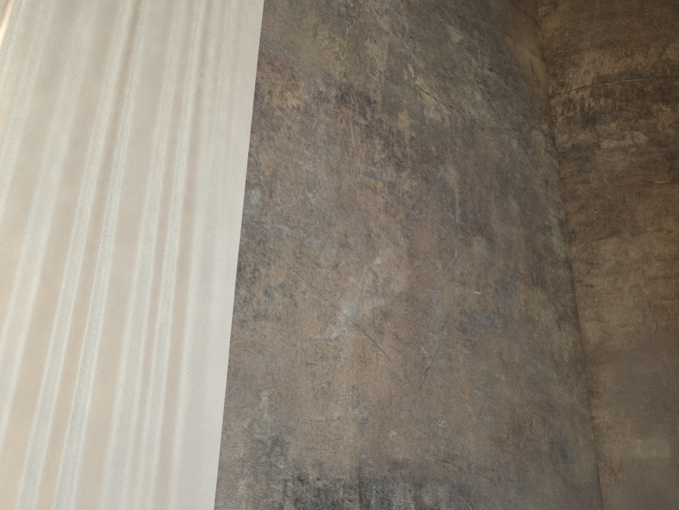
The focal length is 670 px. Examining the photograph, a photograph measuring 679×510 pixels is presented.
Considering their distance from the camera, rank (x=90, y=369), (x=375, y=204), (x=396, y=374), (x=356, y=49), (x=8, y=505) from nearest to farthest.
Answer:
(x=8, y=505), (x=90, y=369), (x=396, y=374), (x=375, y=204), (x=356, y=49)

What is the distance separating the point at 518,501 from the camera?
5.26 m

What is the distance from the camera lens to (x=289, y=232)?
5031 mm

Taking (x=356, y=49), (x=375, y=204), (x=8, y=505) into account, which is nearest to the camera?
(x=8, y=505)

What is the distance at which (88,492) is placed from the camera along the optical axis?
325 cm

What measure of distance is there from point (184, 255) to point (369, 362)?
1600 millimetres

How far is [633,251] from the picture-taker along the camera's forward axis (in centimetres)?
706

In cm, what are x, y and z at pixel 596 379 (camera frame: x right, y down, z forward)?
(255, 122, 651)

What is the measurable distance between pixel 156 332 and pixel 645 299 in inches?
199

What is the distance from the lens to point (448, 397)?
17.4 feet

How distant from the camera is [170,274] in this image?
4.10 meters

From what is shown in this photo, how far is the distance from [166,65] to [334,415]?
2621 mm

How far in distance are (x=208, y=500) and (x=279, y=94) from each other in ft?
10.9

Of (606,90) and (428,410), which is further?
(606,90)

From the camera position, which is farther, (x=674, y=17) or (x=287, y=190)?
(x=674, y=17)

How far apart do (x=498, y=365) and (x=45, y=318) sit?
379 cm

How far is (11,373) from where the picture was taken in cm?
330

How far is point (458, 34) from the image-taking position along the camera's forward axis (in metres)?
7.77

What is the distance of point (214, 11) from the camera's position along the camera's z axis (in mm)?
5301

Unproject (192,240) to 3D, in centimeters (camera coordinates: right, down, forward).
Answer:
(-92, -9, 427)

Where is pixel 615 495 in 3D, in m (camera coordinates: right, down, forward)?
(2.54, 2.19, 5.88)

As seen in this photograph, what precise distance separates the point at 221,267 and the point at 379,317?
1.43 m

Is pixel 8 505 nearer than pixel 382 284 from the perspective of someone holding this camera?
Yes
